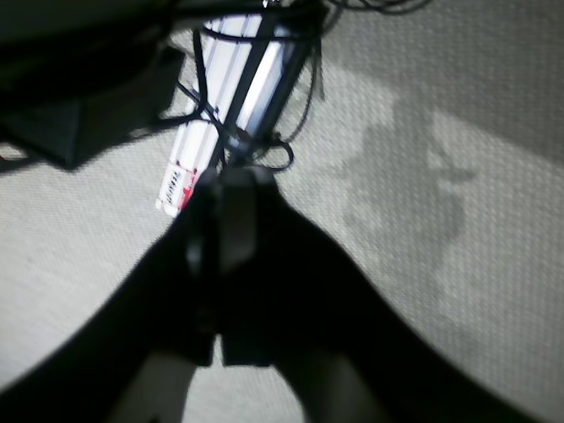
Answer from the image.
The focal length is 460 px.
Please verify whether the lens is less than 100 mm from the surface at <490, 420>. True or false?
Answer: true
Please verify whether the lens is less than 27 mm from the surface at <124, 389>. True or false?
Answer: false
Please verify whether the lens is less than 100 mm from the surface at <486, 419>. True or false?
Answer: true
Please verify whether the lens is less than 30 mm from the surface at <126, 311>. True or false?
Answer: false
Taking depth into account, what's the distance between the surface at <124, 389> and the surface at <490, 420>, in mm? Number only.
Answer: 43
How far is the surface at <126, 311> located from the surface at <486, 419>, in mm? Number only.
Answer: 51
